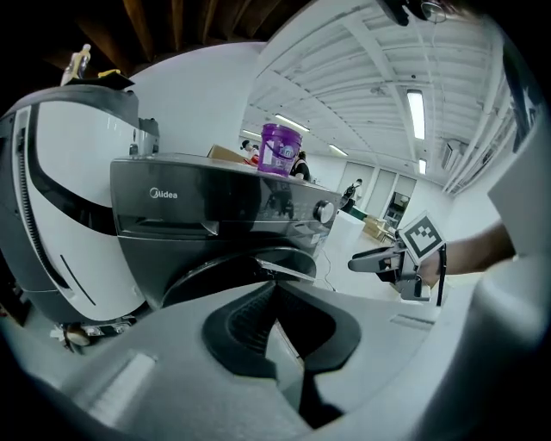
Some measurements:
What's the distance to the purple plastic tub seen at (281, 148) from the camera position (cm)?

43.3cm.

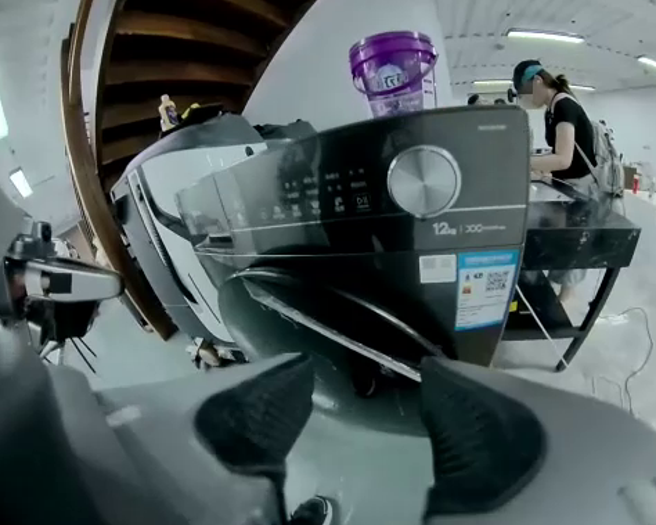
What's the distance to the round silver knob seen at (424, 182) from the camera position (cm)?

15.9cm.

